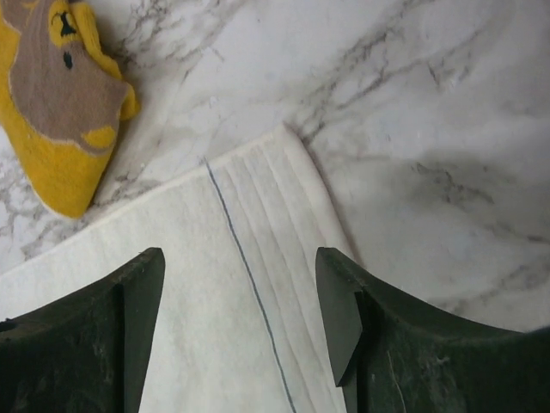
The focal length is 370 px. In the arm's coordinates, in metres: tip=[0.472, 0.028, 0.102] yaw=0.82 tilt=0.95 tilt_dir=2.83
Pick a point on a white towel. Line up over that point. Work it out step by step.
White towel: at (238, 219)
Spot straight below the gripper: (318, 233)
Error right in the image: about -0.055 m
Error up in the image: about 0.006 m
Image right, in the arm's axes = (cos(yaw), sin(yaw)) = (cos(0.82), sin(0.82)) = (0.682, 0.731)
Image up, in the arm's axes = (-sin(yaw), cos(yaw)) = (-0.731, 0.682)
Move = error right * image right + error up * image up = -0.055 * (0.682, 0.731) + 0.006 * (-0.731, 0.682) = (-0.042, -0.036) m
Goal = tip + move = (0.472, 0.028) + (-0.042, -0.036) = (0.430, -0.008) m
Distance to move = sqrt((-0.042)^2 + (-0.036)^2) = 0.055 m
Lined up already (within 0.02 m)? 0.055 >= 0.02, so no
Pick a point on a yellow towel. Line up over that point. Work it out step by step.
Yellow towel: at (61, 99)
Spot straight below the gripper: (318, 233)
Error right in the image: about -0.167 m
Error up in the image: about 0.089 m
Image right, in the arm's axes = (cos(yaw), sin(yaw)) = (cos(0.82), sin(0.82)) = (0.682, 0.731)
Image up, in the arm's axes = (-sin(yaw), cos(yaw)) = (-0.731, 0.682)
Move = error right * image right + error up * image up = -0.167 * (0.682, 0.731) + 0.089 * (-0.731, 0.682) = (-0.179, -0.061) m
Goal = tip + move = (0.472, 0.028) + (-0.179, -0.061) = (0.293, -0.033) m
Distance to move = sqrt((-0.179)^2 + (-0.061)^2) = 0.189 m
Lined up already (within 0.02 m)? 0.189 >= 0.02, so no
